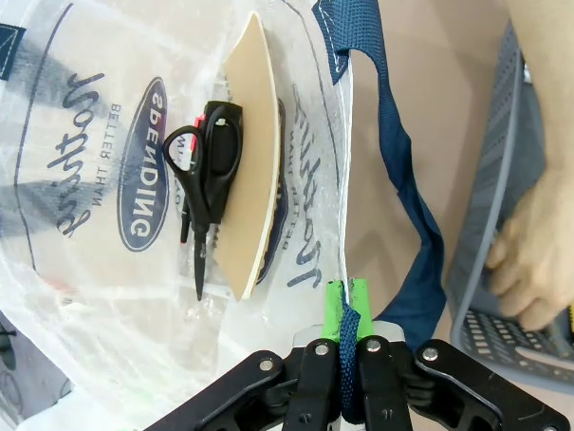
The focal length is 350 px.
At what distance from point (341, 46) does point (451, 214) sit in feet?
0.762

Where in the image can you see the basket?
(490,227)

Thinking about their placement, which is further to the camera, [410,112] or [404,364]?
[410,112]

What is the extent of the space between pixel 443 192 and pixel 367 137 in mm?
93

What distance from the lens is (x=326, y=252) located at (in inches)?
6.05

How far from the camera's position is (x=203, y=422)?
74 millimetres

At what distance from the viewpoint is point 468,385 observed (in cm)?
7.7

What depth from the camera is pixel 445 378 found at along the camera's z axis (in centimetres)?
8.3

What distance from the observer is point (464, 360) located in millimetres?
88

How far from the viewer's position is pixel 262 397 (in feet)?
0.296

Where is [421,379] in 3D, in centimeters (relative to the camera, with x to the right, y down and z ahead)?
(4.0, 4.9, 9.0)

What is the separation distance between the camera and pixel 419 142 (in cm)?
31.9

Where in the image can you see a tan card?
[250, 151]

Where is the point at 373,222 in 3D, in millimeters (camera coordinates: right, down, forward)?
(84, 7, 328)

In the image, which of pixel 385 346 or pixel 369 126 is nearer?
pixel 385 346

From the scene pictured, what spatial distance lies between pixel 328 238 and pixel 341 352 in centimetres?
5.9

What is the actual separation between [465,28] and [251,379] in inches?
15.54

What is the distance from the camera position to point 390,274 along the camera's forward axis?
318 millimetres

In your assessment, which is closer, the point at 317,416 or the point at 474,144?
the point at 317,416
